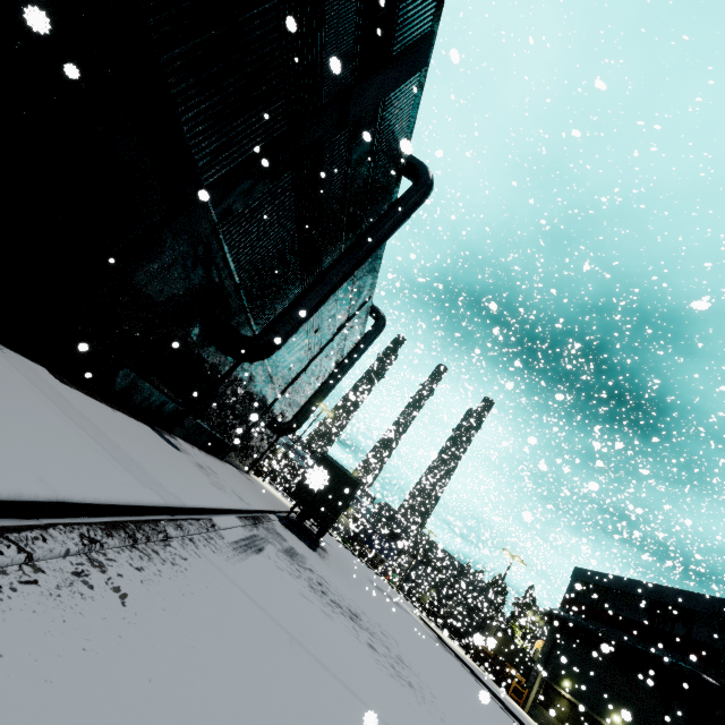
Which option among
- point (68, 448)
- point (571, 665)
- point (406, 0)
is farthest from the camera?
point (571, 665)

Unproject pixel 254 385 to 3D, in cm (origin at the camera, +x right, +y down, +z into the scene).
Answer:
(-558, 120, 1870)

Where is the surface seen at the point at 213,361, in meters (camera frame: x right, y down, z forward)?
(-5.64, -0.02, 13.72)

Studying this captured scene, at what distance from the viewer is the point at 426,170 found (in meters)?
16.8

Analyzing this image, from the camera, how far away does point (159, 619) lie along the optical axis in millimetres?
3270

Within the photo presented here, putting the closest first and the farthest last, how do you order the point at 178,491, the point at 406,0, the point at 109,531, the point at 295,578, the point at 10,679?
the point at 10,679
the point at 109,531
the point at 178,491
the point at 295,578
the point at 406,0

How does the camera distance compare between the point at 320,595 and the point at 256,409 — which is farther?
the point at 256,409

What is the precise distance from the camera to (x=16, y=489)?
108 inches

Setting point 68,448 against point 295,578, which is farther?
point 295,578

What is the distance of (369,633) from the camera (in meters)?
10.0

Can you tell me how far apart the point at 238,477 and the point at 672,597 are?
26436 mm

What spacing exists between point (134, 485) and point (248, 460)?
23.4m

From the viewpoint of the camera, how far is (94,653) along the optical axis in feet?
7.85

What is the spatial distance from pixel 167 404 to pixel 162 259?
20.8 feet

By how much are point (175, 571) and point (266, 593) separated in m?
2.55

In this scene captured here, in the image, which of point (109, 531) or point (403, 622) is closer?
point (109, 531)

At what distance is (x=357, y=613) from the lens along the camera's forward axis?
11438 mm

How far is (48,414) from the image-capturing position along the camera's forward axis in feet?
16.5

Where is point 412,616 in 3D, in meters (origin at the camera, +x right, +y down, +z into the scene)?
(4.19, 21.12, 30.11)

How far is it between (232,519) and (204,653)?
21.4ft

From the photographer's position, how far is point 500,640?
37.8m

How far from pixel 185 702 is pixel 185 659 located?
469mm

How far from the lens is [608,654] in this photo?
75.8 feet
